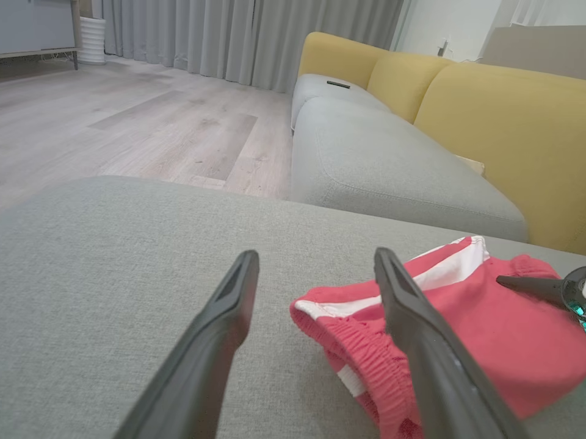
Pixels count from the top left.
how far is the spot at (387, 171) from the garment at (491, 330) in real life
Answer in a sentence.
Between the garment at (491, 330) and the spot at (387, 171), the distance is 51.7 centimeters.
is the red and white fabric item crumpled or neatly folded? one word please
crumpled
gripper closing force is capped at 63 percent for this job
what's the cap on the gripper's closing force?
63 percent
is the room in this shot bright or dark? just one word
bright
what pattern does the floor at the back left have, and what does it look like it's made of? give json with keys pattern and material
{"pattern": "planks", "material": "wood"}
